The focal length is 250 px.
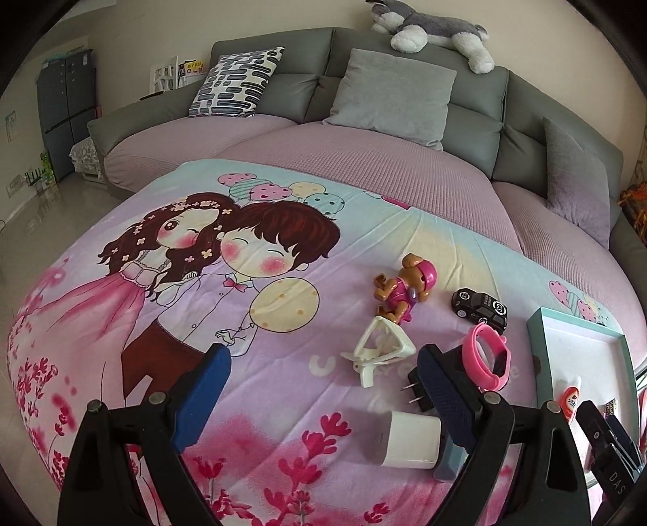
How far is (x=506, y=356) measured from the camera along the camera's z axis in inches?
6.35

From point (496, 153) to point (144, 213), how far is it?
1081 mm

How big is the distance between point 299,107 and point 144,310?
100.5cm

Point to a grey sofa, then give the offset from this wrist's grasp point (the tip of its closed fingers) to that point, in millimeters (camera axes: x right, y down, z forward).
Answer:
[477, 105], offset (600, -703, 512)

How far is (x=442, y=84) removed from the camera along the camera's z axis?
1.943 feet

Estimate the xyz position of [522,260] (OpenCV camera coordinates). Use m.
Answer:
(0.337, -0.031, 0.318)

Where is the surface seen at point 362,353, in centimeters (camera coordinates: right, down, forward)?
(2.8, 5.2, 16.6)

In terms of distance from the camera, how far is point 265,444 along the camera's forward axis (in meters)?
0.143

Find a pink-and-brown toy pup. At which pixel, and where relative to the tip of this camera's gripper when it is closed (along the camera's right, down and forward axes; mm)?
(402, 289), offset (75, -24, 94)

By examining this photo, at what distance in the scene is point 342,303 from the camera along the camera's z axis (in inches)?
9.22

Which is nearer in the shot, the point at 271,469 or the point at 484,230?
the point at 271,469

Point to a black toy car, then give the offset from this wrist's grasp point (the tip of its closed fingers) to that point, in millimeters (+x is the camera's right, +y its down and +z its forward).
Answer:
(481, 309), offset (163, -3, 86)

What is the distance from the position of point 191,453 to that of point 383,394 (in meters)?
0.155

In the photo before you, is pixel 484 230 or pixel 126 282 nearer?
pixel 126 282

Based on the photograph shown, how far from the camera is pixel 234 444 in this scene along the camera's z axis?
13.9 cm

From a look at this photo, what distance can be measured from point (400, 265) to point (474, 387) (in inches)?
8.28

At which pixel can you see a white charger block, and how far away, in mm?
[412, 443], 132 mm

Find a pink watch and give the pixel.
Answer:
(487, 356)

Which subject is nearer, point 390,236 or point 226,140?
point 390,236

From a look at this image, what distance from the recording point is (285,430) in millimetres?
152

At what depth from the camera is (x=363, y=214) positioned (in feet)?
1.104

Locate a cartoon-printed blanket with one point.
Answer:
[161,283]

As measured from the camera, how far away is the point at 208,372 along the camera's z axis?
87 millimetres
